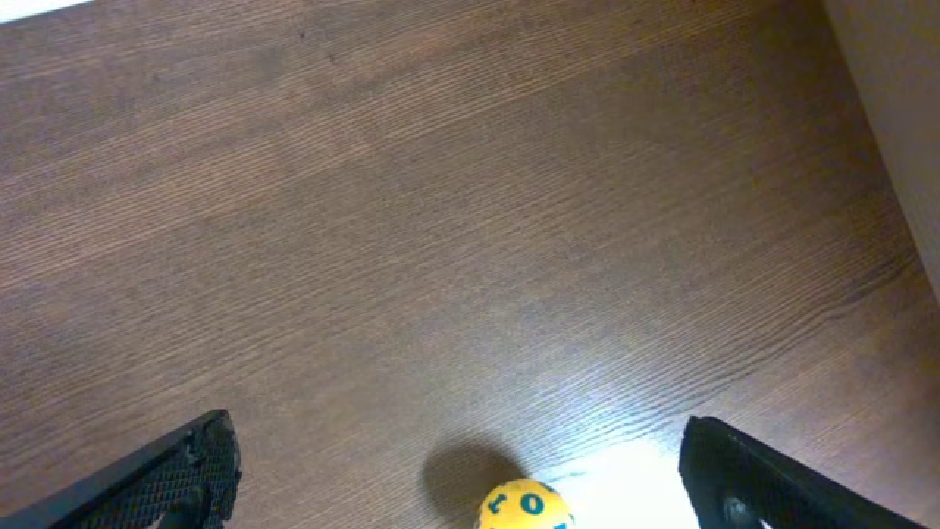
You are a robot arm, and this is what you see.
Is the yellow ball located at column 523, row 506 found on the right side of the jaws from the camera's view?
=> yes
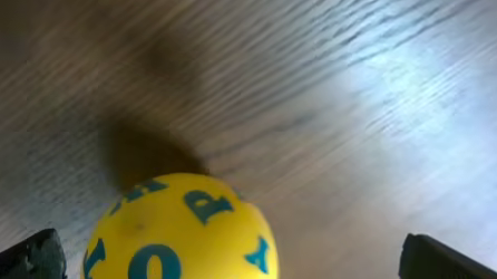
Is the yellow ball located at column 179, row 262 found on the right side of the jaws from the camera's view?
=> no
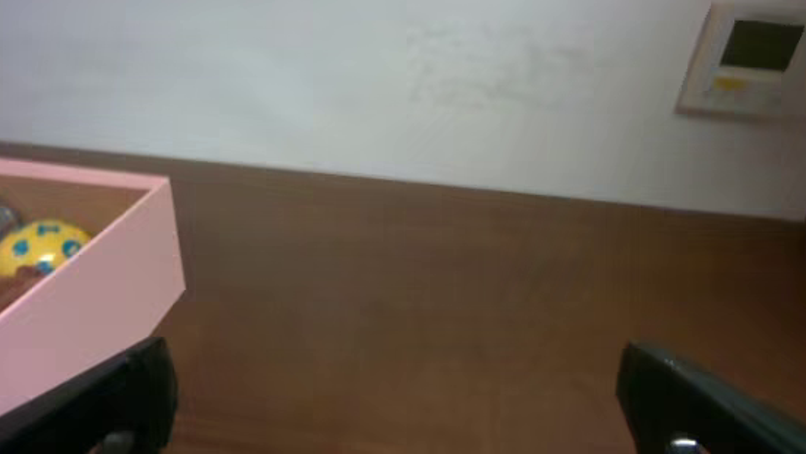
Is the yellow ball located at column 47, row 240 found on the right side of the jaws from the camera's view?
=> no
